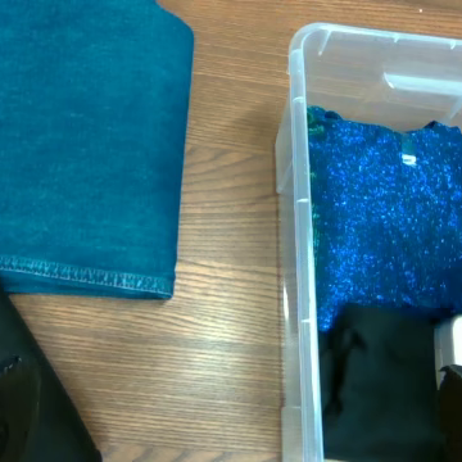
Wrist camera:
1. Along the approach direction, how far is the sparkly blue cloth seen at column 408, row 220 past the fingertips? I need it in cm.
27.7 centimetres or so.
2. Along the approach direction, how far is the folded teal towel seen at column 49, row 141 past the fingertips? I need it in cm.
27.8 centimetres or so.
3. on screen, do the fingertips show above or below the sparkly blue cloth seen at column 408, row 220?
In the 2D image, the fingertips are below the sparkly blue cloth seen at column 408, row 220.
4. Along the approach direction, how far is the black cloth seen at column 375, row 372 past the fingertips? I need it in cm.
17.2 centimetres or so.
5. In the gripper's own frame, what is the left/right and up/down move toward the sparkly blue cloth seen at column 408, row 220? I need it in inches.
The gripper should go 6.2 inches to the right and 3.4 inches down.
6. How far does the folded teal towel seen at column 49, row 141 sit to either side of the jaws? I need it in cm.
It comes to 15.9 centimetres to the left.
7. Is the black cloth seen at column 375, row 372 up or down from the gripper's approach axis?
To aim directly at the black cloth seen at column 375, row 372, the end effector must shift, in its own frame, down.
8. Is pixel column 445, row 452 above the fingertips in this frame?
No.
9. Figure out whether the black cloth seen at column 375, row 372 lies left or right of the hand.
That's right.
